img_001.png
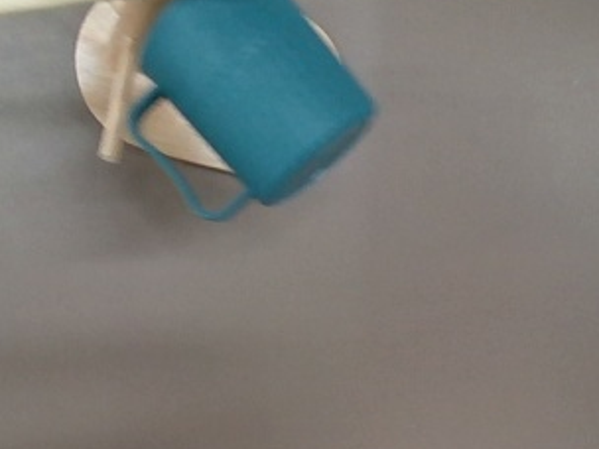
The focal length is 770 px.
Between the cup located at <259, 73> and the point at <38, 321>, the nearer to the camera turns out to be the cup located at <259, 73>.
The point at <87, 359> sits 60.4 cm from the camera.
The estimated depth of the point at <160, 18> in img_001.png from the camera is 37.0 cm.
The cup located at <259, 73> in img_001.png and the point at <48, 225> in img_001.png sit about 29.6 cm from each other.
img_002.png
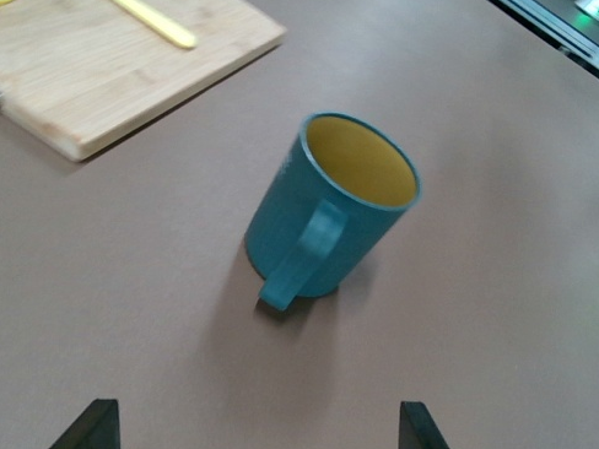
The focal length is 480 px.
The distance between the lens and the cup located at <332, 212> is 25.0 cm.
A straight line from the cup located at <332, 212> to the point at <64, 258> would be 14.8 cm long.
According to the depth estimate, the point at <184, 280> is 28.3 cm from the camera.
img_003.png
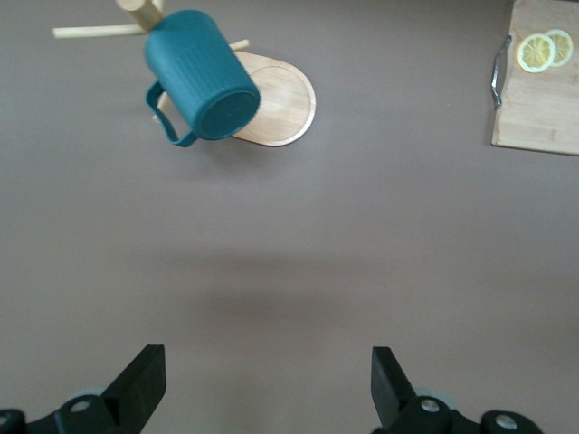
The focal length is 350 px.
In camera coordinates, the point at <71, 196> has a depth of 58.6 cm.
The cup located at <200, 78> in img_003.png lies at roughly 31.3 cm from the camera.
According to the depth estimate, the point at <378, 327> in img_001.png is 68.2 cm from the camera.
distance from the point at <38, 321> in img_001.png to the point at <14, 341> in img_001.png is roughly 2.4 cm
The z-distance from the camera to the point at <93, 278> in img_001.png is 60.3 cm.
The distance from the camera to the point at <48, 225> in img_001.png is 59.2 cm.
